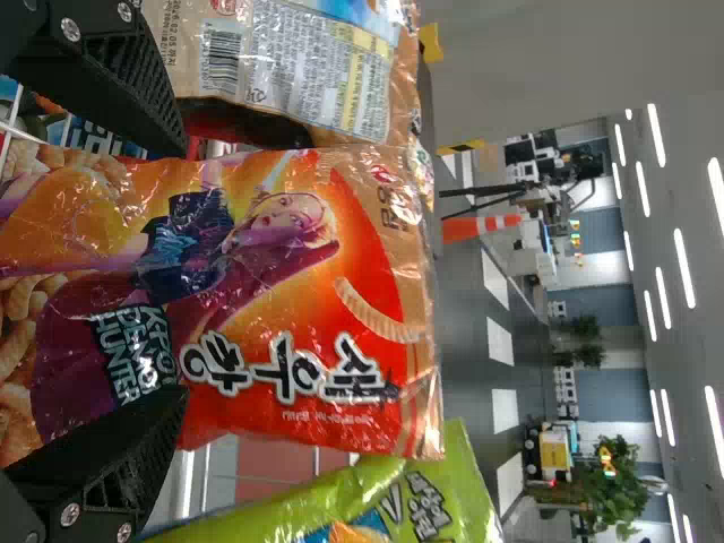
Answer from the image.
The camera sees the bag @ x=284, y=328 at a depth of 0.191 metres.
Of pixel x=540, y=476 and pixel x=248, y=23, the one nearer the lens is pixel x=248, y=23.
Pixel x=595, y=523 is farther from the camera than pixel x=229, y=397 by 5.062 metres.
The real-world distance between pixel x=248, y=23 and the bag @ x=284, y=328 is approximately 0.161 metres.
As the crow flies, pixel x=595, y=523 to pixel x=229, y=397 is 6.500 metres.
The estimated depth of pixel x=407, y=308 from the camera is 0.209 metres.
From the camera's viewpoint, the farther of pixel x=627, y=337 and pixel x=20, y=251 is pixel x=627, y=337.
